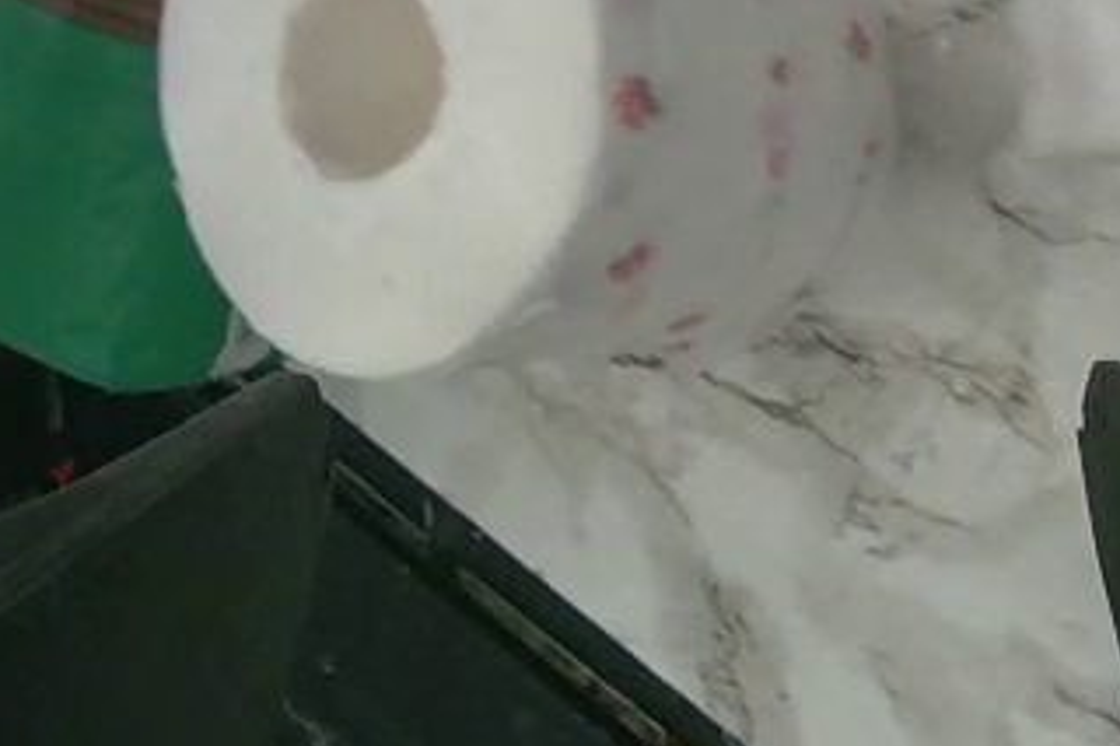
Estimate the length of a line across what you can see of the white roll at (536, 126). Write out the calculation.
Real size ≈ 14.5 cm
Endpoints: (164, 2), (845, 229)
Size in pixels = sqrt((845 - 164)^2 + (229 - 2)^2) = 718 px
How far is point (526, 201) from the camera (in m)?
0.22
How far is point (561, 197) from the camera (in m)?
0.22
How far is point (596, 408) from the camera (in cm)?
35.9
